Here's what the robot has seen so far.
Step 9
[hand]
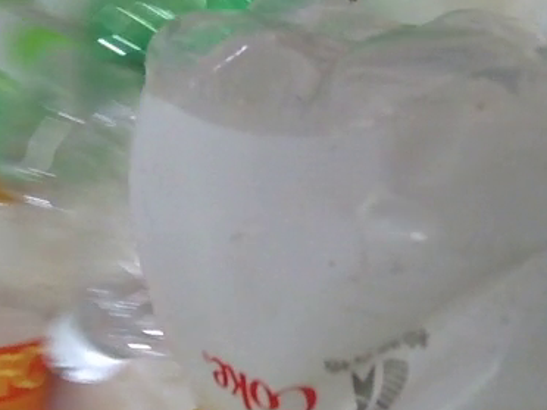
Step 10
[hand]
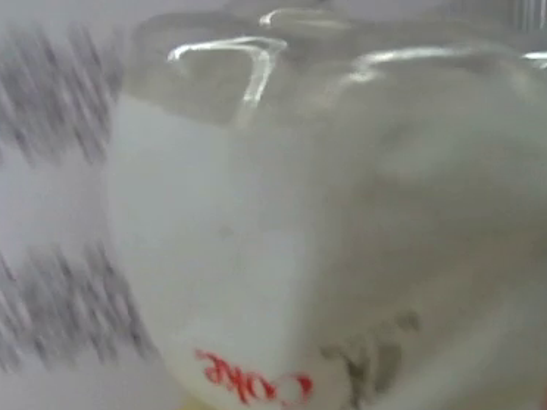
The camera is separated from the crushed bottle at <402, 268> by 58 millimeters.
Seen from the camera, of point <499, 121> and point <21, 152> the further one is point <21, 152>.
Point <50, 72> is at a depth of 369 millimeters.
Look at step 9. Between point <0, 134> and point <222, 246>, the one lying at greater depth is point <0, 134>.
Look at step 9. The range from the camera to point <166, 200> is 72 millimeters.
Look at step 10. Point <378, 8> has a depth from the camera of 394 millimeters.
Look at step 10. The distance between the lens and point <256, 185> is 61 millimeters.
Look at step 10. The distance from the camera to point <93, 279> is 389 millimeters.
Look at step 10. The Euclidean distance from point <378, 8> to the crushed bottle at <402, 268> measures 369 millimeters.
